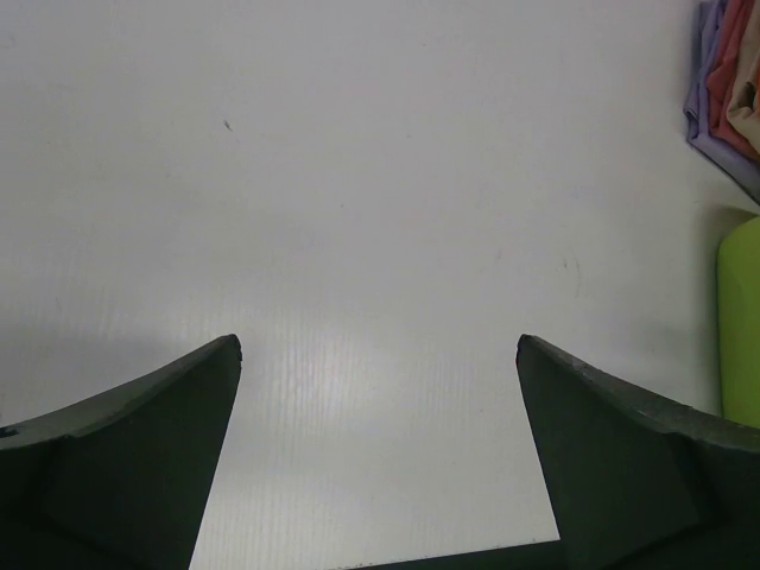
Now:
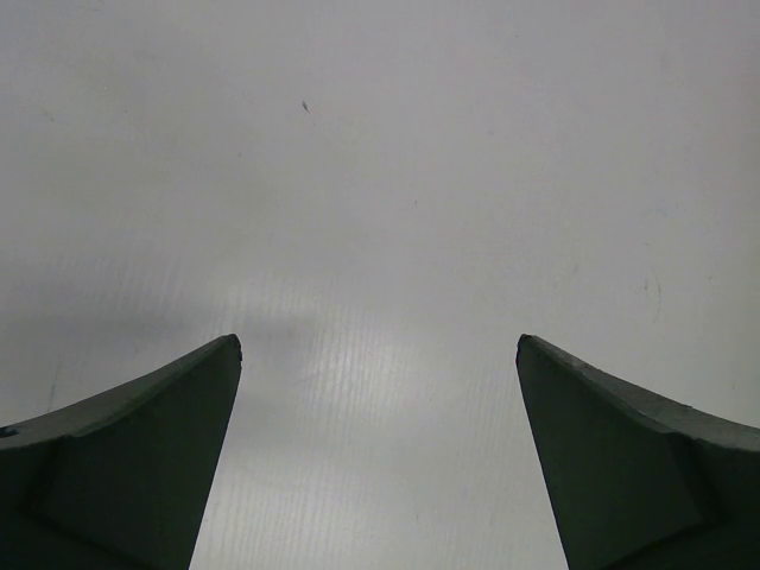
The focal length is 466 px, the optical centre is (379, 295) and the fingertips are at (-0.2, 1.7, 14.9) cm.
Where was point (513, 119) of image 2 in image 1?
[430, 122]
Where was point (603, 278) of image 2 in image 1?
[526, 260]
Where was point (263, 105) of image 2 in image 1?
[185, 126]
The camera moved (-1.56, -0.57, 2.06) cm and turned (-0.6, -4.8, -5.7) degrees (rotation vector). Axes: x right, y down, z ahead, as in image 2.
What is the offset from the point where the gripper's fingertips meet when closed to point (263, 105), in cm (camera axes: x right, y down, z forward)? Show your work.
In image 1: (185, 126)
Lens distortion: small
Corrected for the turn = (185, 126) rotated by (0.6, 4.8, 5.7) degrees = (246, 109)
Shift in x = 246 - 263 = -17 px
Pixels from centre = 246 - 379 = -133 px
Depth = (focal length * move right - pixels from centre * move ahead) / shift = (466 * (-1.56) - (-133) * 2.06) / (-17) = (-726.96 - (-273.98)) / (-17) = -452.98 / (-17) = 26.6 cm
Right of the camera ~ -6.7 cm
Down from the camera ~ -11.0 cm
From the fingertips = (right, down, depth) - fingertips = (-6.7, -11.0, 26.6) - (-0.2, 1.7, 14.9) = (-6.5, -12.7, 11.7) cm
Between the fingers? no
